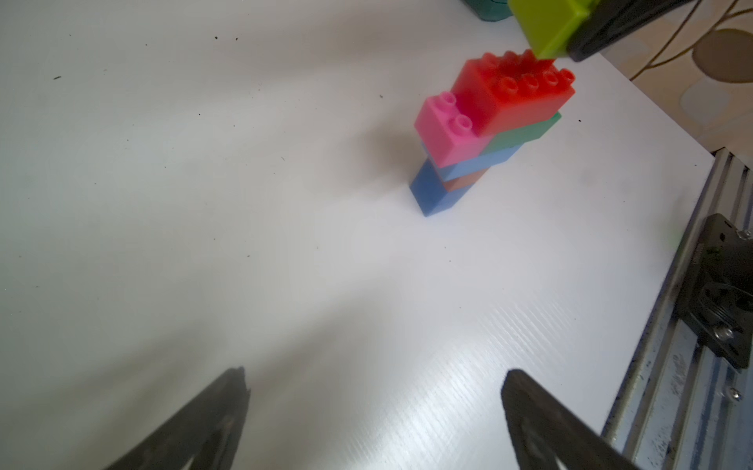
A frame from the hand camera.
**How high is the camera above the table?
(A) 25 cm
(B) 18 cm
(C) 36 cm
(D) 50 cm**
B

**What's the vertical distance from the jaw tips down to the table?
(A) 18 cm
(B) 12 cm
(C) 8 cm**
C

